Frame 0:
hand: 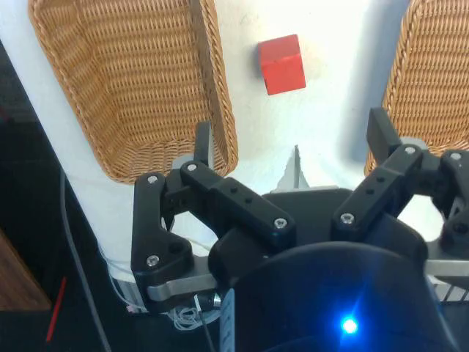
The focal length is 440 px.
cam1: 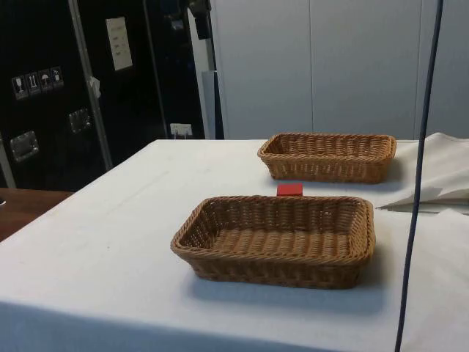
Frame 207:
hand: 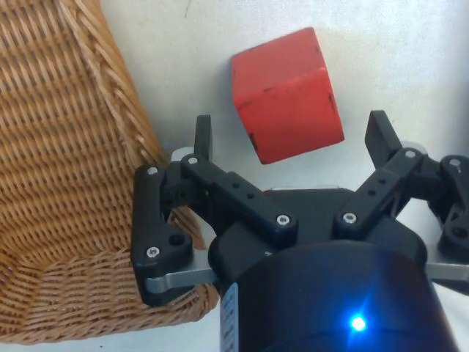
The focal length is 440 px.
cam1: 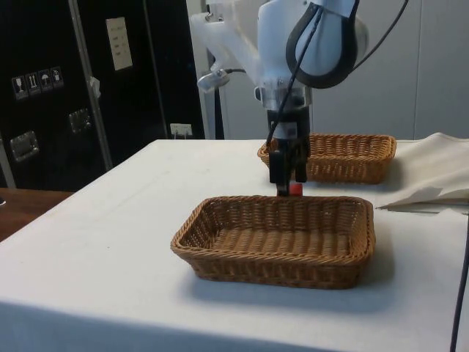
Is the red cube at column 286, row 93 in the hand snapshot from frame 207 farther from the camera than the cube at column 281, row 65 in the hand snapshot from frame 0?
no
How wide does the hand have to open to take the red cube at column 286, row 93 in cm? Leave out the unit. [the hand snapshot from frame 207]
4.7
